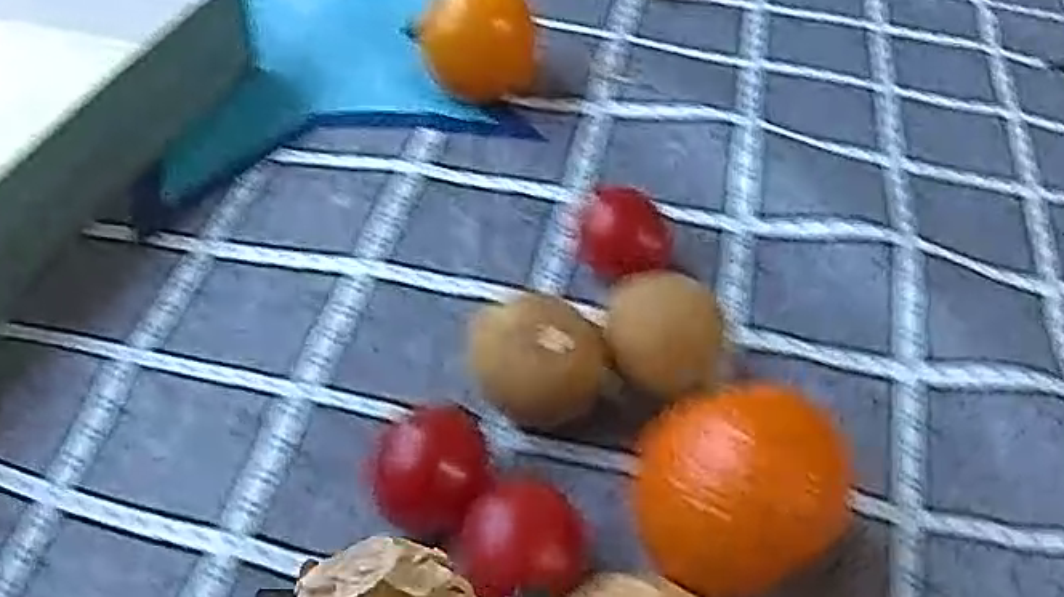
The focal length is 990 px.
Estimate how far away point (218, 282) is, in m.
0.235
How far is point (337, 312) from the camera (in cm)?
22.3
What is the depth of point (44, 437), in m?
0.207
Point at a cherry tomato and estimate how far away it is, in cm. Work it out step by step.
Location: (427, 464)
Endpoints: (388, 518), (470, 413)
Span in the image = √((470 − 388)² + (518 − 413)²) = 133 px
True span ≈ 2.4 cm
Depth = focal length × true span ÷ span in the image = 990 × 2.4 ÷ 133 = 17.9 cm
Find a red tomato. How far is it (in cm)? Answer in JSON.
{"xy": [524, 536], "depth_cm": 16.1}
